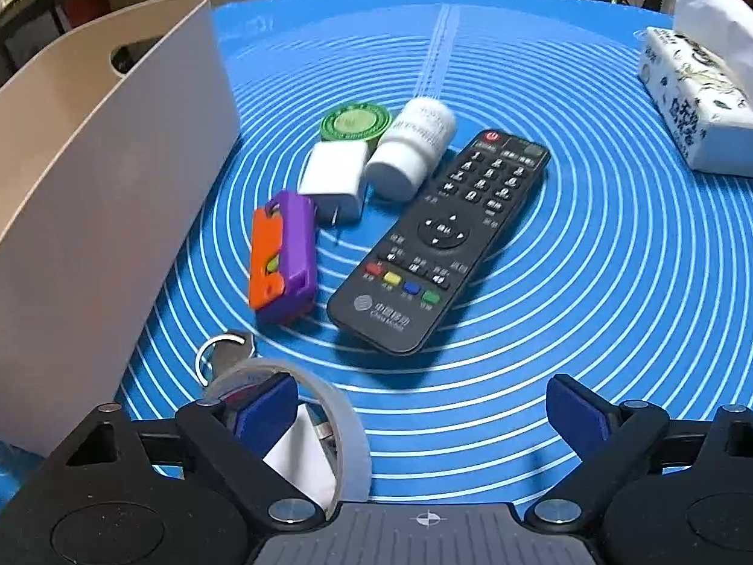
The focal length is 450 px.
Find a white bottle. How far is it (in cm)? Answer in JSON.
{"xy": [418, 136], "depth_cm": 24.6}
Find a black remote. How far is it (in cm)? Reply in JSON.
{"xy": [398, 294], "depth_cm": 20.1}
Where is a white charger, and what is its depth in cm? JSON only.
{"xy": [331, 180], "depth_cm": 24.7}
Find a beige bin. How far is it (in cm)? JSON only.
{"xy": [79, 180], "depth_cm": 14.9}
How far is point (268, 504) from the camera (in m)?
0.058
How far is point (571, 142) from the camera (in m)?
0.290
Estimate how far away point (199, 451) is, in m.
0.071
